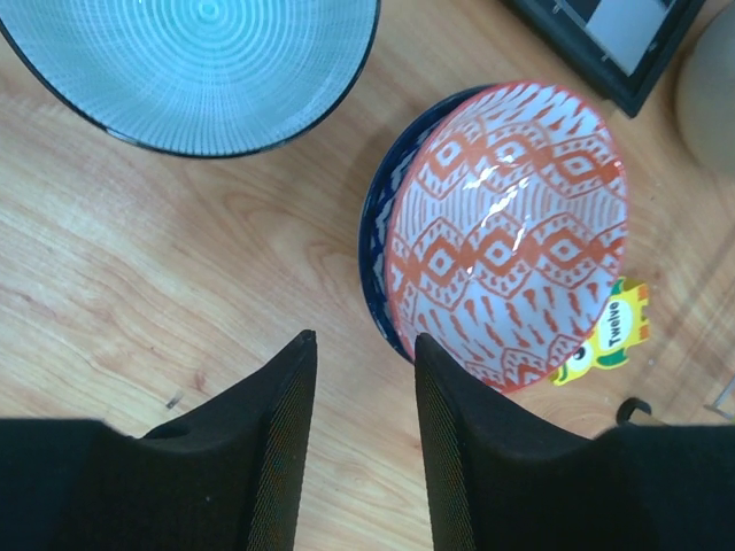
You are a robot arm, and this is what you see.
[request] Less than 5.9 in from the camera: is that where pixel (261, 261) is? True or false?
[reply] false
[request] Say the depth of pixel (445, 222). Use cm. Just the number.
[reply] 22.3
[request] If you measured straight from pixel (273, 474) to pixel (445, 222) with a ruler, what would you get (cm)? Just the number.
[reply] 15.8
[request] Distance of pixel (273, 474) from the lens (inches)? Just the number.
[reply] 3.3
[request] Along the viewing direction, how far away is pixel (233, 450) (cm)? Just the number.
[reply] 6.2
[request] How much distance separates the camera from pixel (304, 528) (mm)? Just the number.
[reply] 259
